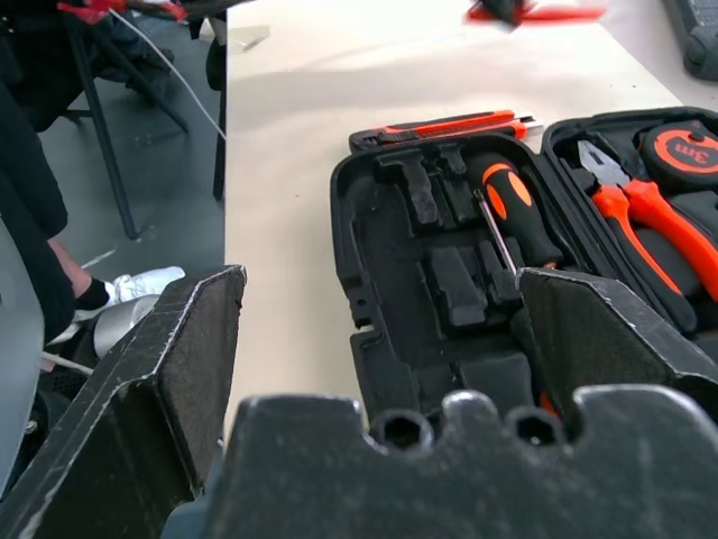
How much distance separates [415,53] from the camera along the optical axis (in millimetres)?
446

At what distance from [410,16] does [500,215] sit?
1.079 ft

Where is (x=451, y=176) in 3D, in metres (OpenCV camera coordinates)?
(0.068, -0.064, 0.309)

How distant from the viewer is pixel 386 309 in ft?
0.85

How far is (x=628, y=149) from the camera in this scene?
0.31 m

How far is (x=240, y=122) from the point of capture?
1.292 ft

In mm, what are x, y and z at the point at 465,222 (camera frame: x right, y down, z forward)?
(73, -30, 291)

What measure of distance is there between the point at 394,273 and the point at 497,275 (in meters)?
0.06

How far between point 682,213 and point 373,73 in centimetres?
28.7

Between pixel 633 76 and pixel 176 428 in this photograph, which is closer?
pixel 176 428

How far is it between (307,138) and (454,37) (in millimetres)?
214

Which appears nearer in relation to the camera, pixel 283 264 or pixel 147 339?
pixel 147 339

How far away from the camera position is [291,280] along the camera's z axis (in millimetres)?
287

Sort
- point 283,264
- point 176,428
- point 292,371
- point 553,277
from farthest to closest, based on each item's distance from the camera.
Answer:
point 283,264 → point 292,371 → point 553,277 → point 176,428

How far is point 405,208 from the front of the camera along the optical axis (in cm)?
30.5

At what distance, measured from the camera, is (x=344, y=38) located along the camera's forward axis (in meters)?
0.47

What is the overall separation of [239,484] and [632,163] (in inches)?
13.37

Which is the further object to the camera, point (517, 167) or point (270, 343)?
point (517, 167)

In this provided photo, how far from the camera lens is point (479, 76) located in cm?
41.4

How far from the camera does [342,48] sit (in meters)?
0.46

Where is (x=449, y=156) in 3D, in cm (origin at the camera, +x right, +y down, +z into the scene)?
(6.7, -7.9, 31.2)

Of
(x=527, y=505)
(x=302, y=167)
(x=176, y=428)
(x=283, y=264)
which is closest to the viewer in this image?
(x=527, y=505)

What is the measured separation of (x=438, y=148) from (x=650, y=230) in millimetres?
144
